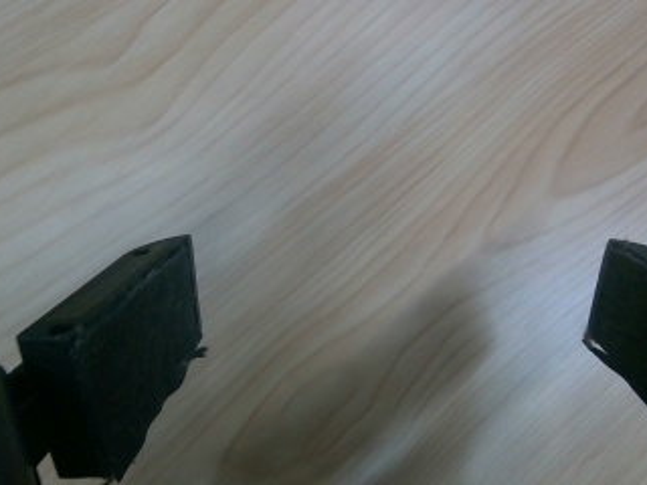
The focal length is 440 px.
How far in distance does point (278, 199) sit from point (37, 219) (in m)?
0.069

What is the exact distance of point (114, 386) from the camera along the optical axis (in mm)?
68

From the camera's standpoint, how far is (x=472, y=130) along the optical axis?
0.448ft

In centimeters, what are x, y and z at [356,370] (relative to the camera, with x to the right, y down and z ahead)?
(0.9, 3.6, 12.2)

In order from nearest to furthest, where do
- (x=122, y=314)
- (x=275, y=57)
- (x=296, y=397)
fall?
1. (x=122, y=314)
2. (x=296, y=397)
3. (x=275, y=57)

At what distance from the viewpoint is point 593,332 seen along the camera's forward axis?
89mm

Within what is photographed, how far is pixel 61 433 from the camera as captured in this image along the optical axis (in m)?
0.065

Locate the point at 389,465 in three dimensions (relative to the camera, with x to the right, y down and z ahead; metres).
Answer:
(0.018, 0.060, 0.117)

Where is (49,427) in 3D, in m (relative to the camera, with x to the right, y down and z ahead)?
(-0.038, 0.026, 0.064)

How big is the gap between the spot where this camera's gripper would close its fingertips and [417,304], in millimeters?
19

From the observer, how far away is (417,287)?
126 millimetres

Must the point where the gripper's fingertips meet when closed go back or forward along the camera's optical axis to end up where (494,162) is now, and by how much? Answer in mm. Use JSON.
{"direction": "forward", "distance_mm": 22}

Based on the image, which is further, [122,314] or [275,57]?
[275,57]

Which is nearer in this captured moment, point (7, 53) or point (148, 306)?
point (148, 306)

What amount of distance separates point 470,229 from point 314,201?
0.048 metres

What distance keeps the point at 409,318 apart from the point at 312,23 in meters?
0.100

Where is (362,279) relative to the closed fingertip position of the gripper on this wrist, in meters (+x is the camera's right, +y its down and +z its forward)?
(-0.006, 0.003, 0.015)

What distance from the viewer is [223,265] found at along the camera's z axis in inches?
5.04

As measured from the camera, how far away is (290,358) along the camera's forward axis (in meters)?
0.123

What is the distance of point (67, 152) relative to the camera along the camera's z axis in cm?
13.5

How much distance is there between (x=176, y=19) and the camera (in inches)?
5.69

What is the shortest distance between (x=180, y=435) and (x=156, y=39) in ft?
0.392

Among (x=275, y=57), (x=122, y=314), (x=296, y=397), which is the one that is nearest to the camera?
(x=122, y=314)

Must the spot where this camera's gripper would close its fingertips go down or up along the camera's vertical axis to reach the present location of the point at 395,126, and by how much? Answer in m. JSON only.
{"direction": "up", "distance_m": 0.044}

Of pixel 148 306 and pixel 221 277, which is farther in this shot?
pixel 221 277

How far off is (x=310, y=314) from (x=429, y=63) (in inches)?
3.51

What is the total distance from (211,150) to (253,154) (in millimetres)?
13
